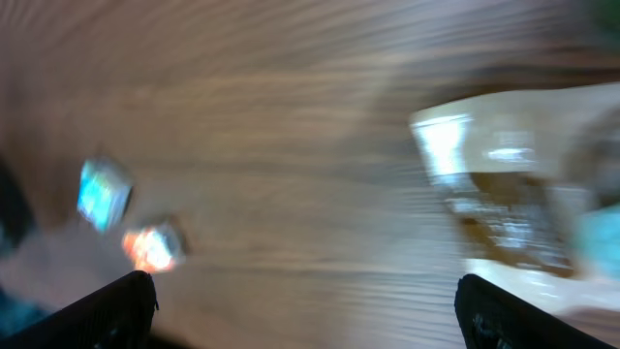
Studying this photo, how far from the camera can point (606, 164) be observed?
0.496ft

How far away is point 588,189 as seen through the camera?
0.503 ft

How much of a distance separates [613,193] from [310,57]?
182 mm

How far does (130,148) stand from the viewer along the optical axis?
1.118 feet

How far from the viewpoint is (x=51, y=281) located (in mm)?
622

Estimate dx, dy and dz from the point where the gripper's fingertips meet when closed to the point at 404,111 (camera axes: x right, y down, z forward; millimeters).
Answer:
(62, -74, 106)

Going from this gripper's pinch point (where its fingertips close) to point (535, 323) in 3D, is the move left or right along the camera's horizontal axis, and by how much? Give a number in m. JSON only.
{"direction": "right", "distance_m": 0.047}

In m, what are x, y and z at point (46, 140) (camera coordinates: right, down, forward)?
(-0.346, -0.044, 0.412)

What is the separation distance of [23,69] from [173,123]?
0.24m

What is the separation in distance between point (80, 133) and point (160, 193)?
0.13 metres

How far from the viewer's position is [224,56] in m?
0.24

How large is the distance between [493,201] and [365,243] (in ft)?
0.34

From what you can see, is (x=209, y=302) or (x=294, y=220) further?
(x=209, y=302)

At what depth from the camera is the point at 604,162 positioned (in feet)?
0.50

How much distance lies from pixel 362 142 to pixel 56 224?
21.18 inches

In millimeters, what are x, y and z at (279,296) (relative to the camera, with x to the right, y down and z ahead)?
(-29, 128, 328)

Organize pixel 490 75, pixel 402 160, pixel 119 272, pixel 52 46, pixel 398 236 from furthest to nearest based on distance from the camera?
pixel 119 272, pixel 52 46, pixel 398 236, pixel 402 160, pixel 490 75

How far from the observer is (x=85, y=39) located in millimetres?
303

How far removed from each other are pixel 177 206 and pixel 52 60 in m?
0.21

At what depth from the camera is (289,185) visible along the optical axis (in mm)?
266

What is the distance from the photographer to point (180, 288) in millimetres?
411

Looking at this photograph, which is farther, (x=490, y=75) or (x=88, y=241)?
(x=88, y=241)

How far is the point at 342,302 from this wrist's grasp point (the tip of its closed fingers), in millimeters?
217

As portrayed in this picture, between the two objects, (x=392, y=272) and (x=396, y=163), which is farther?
(x=392, y=272)

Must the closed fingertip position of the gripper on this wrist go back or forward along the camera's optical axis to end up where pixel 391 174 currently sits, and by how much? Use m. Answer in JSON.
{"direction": "forward", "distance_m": 0.127}

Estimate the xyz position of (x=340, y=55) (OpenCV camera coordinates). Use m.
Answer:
(0.022, -0.076, 0.205)

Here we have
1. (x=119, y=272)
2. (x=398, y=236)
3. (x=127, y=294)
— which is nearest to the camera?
(x=127, y=294)
